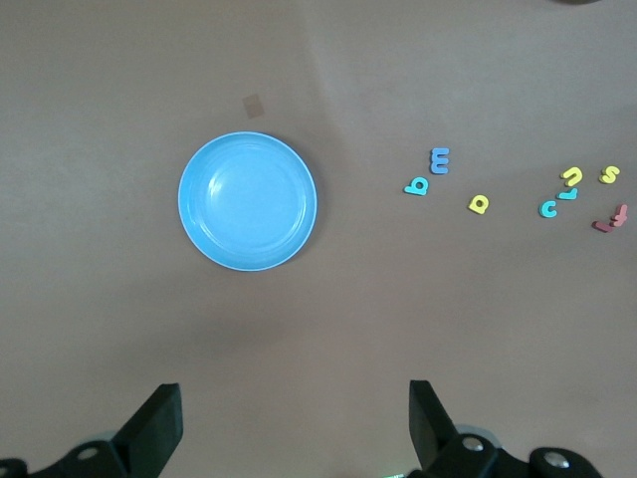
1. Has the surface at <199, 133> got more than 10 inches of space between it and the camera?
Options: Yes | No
Yes
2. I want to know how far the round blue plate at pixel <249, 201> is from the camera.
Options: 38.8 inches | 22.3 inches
22.3 inches
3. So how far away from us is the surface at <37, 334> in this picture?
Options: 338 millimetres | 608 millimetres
608 millimetres
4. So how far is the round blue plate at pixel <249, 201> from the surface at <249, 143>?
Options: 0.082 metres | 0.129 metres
0.082 metres
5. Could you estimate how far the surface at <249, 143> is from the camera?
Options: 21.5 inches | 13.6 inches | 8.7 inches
21.5 inches
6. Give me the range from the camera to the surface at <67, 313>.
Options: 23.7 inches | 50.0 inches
23.7 inches
